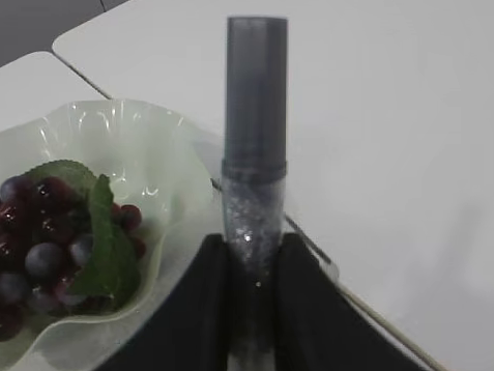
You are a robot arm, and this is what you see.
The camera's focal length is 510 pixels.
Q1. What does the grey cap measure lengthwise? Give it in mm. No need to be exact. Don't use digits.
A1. Thirty-three millimetres.

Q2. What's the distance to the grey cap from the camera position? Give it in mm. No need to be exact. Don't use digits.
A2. One hundred two millimetres.

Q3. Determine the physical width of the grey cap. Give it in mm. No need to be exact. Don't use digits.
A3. Twelve millimetres.

